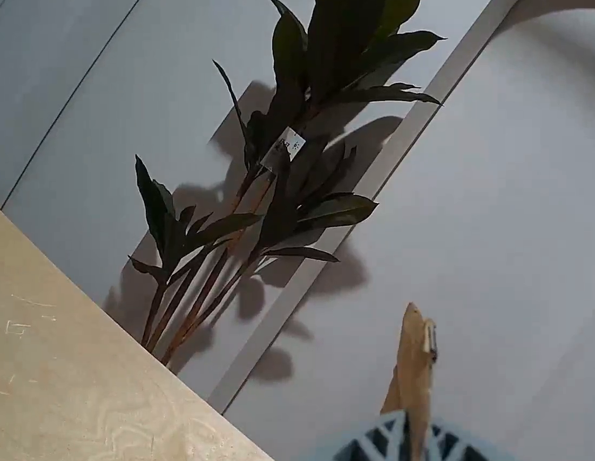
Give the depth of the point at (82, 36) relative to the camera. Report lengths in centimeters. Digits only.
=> 215.3
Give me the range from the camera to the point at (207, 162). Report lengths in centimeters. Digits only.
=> 175.6
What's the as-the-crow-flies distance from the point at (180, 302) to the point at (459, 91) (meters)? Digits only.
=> 1.120
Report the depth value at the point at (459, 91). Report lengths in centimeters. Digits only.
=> 170.6
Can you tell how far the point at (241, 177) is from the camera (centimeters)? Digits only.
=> 170.2
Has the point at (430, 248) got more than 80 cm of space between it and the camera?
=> yes
